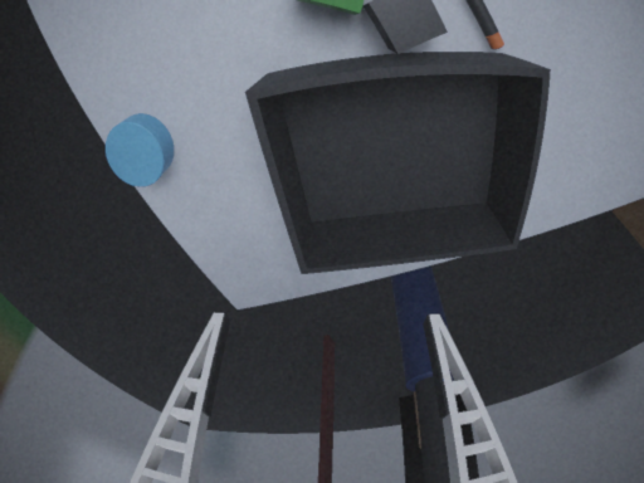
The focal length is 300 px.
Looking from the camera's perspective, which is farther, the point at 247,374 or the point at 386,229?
the point at 247,374

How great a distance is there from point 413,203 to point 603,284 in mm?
2604

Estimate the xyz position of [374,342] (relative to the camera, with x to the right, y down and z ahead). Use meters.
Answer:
(0.374, 0.726, 2.068)

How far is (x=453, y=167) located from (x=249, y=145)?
0.153 m

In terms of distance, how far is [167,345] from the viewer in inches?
90.83

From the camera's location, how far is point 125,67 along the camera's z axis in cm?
16.4

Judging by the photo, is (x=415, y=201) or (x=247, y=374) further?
(x=247, y=374)

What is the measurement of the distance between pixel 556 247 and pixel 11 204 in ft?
11.827

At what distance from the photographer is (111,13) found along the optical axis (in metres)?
0.134

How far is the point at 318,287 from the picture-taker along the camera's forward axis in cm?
30.9

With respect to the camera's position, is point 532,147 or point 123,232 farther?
point 123,232

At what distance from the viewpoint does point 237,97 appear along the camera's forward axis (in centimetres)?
18.5

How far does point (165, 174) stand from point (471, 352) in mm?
2605

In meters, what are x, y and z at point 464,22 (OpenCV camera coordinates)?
(0.091, -0.140, 0.142)

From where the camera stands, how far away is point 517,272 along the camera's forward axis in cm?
156.1

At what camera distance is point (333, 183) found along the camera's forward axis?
0.739ft

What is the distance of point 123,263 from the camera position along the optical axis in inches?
64.39
